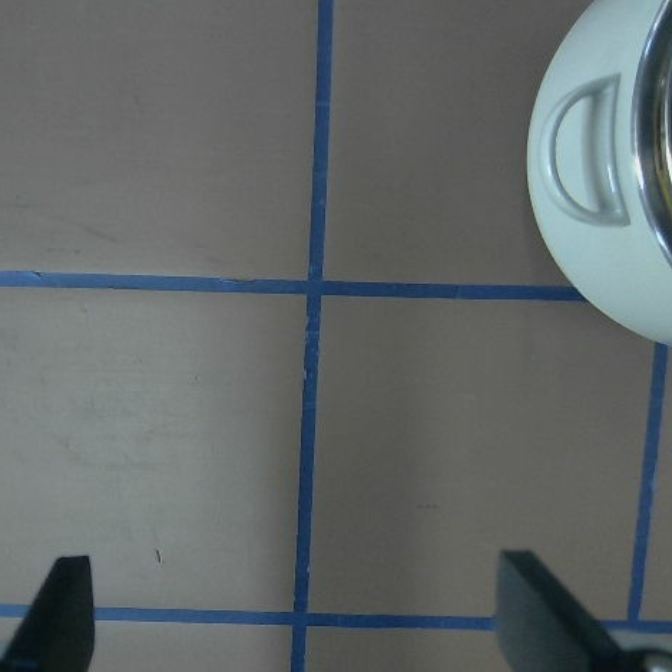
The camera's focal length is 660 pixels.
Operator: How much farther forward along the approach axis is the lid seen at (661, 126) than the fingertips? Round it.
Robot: 0.16 meters
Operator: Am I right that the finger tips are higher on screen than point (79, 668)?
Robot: yes
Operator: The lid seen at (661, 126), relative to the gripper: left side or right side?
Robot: right
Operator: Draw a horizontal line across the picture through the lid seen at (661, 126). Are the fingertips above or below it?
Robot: below
